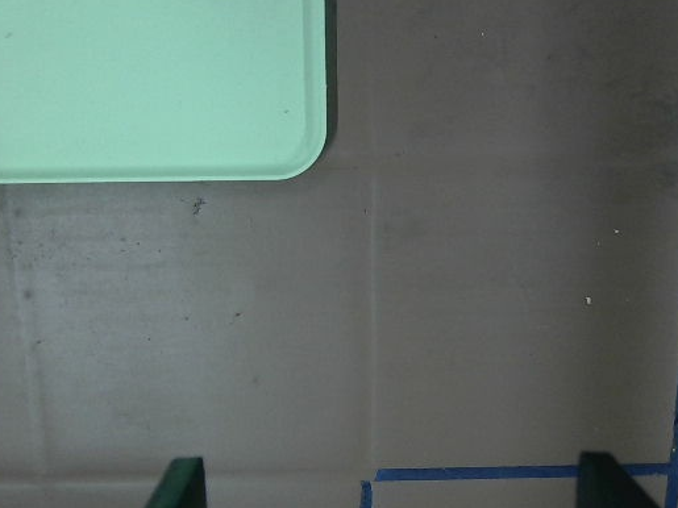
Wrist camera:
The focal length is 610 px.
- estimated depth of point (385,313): 44.1cm.
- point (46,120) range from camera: 40.8cm.
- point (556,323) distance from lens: 44.4cm.
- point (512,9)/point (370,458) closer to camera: Point (512,9).
